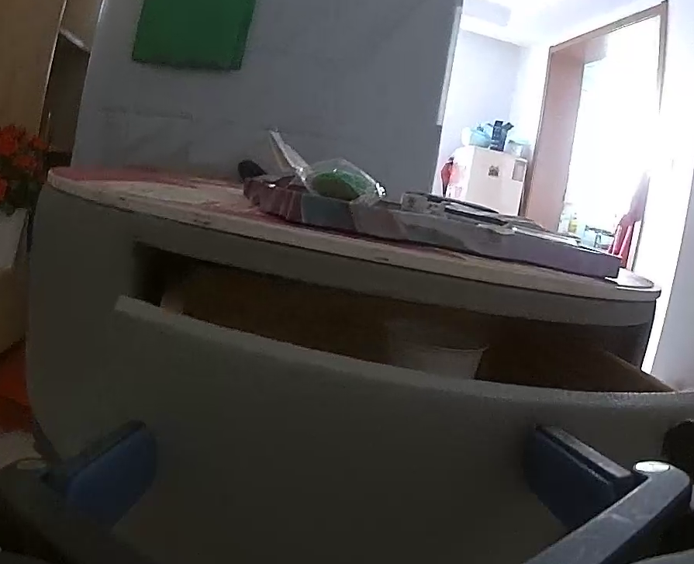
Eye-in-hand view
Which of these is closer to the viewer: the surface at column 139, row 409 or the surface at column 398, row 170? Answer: The surface at column 139, row 409 is closest.
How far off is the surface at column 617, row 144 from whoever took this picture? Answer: Depth: 11 ft.
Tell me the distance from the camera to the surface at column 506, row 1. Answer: Looks like 12 ft.
